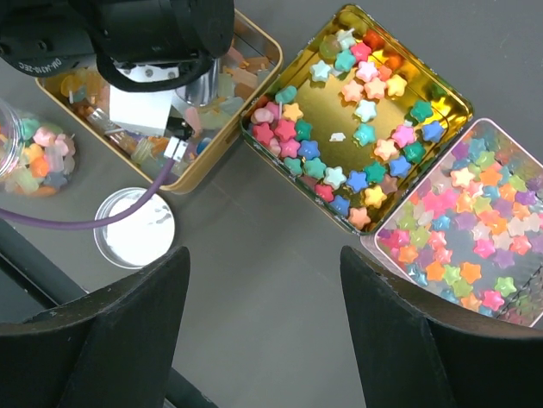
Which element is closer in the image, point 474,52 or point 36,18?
point 36,18

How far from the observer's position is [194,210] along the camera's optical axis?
1.224ft

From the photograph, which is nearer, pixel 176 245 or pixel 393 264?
pixel 393 264

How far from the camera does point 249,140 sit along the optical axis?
0.342 meters

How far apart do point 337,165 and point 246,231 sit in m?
0.123

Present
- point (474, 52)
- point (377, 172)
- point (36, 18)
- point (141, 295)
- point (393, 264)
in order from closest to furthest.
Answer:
point (141, 295), point (36, 18), point (393, 264), point (377, 172), point (474, 52)

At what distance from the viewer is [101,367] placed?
7.1cm

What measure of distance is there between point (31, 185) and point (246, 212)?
0.739 ft

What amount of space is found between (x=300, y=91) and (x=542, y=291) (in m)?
0.326

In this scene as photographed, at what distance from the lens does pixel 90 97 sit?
365 millimetres

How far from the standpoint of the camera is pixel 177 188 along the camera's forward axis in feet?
1.115

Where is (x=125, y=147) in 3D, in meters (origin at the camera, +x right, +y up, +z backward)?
(-0.158, 0.062, -0.366)

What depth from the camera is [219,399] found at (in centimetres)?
36.0

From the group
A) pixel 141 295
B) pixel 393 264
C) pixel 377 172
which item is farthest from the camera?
pixel 377 172

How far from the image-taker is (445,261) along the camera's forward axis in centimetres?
36.2

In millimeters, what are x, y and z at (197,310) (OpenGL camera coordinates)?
(-80, -115, -366)

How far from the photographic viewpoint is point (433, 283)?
36.1 cm

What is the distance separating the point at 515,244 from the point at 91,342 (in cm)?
42.3

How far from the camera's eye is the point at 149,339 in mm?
98

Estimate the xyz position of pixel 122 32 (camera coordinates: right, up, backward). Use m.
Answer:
(-0.069, 0.079, -0.155)

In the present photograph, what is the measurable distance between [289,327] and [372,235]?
0.136m

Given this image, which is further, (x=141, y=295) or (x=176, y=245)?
(x=176, y=245)

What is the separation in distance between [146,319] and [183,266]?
0.131 feet
